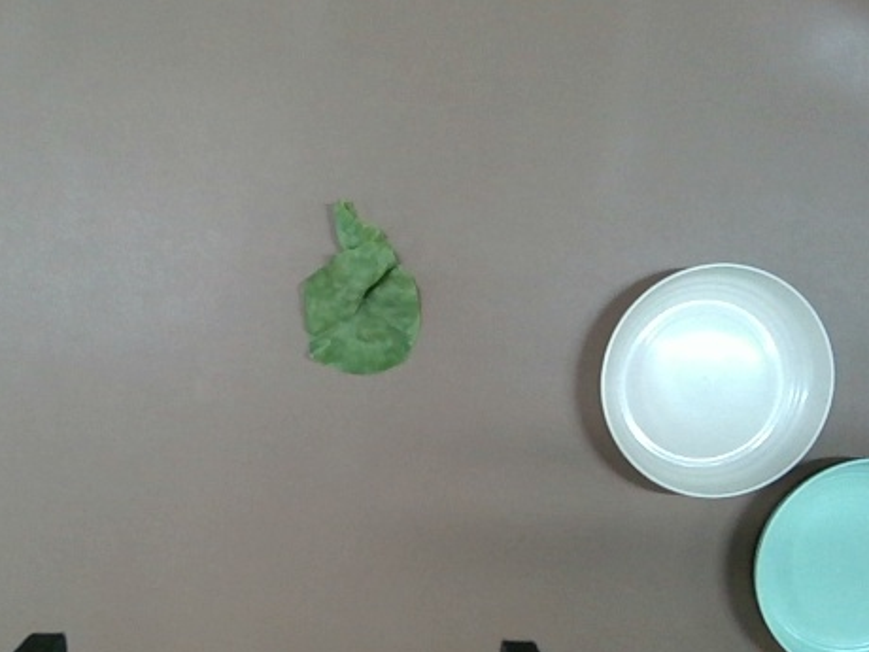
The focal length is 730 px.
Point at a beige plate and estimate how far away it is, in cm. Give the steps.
Location: (715, 384)
Opposite edges: (599, 380), (834, 380)
Span in the image = 834 − 599 = 235 px
Real span ≈ 20.0 cm
Distance = focal length × real span ÷ span in the image = 730 × 20.0 ÷ 235 = 62.1 cm
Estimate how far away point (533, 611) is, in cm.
65.5
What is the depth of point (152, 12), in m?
0.61
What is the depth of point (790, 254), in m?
0.63
